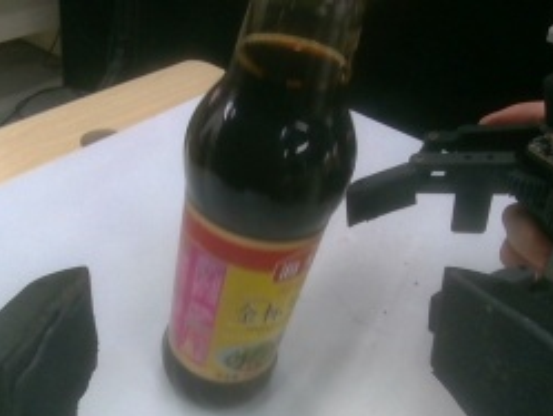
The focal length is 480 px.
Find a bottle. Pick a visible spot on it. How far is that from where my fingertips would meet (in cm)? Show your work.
Where the fingertips would meet: at (258, 299), depth ~ 11.4 cm
Bottle: at (272, 134), depth ~ 15.9 cm
Ahead = object depth - fingertip depth = 15.9 - 11.4 = 4.5 cm
Right of the fingertips ~ 0.8 cm
Down from the fingertips ~ -5.1 cm
Distance = sqrt(ahead**2 + right**2 + down**2) = sqrt(4.5**2 + 0.8**2 + (-5.1)**2) = 6.8 cm
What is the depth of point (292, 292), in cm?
21.0
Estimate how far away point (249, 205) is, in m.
0.169
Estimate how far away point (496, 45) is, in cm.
75.1
